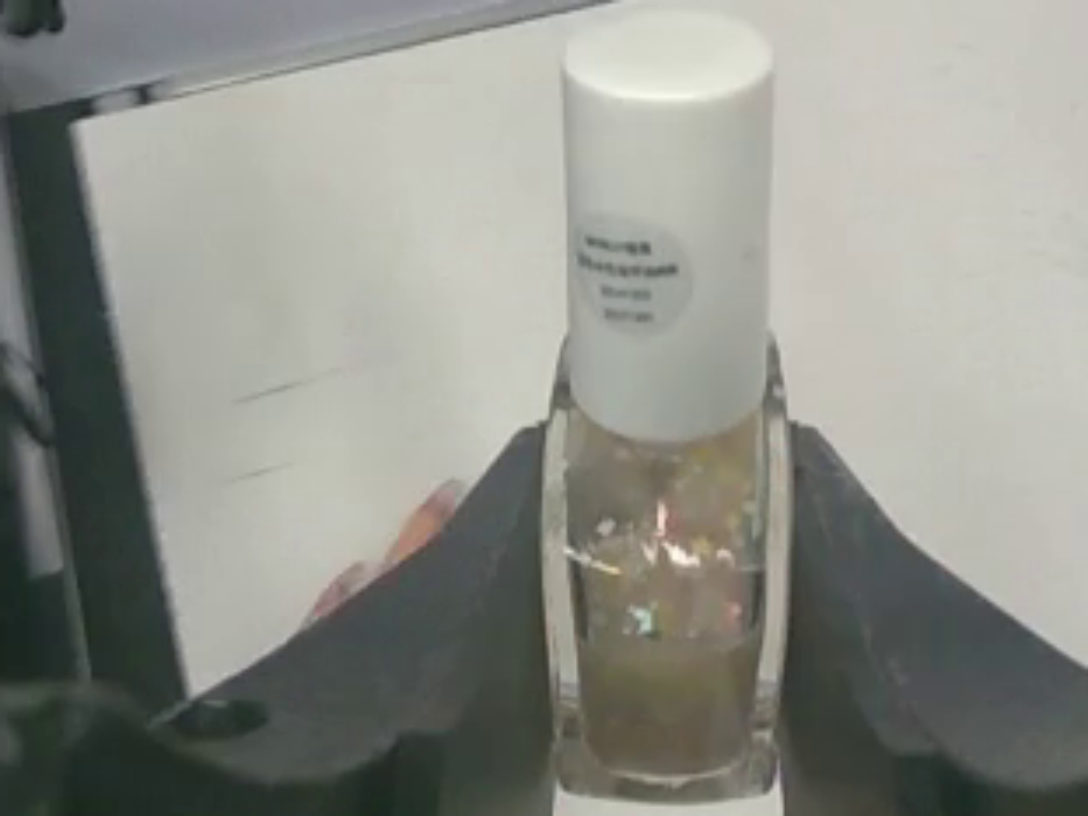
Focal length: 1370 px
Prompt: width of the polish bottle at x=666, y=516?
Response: Something like 0.019 m.

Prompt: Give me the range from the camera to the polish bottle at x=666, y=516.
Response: Close to 0.108 m.

